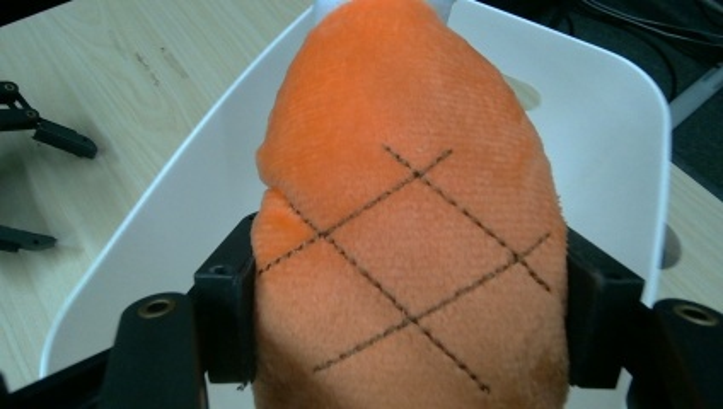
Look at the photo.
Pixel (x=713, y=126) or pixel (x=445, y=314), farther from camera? pixel (x=713, y=126)
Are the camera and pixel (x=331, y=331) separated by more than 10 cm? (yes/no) no
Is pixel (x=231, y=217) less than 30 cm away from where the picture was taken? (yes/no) yes
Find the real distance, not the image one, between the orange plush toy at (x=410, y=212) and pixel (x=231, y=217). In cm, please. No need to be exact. about 16 cm
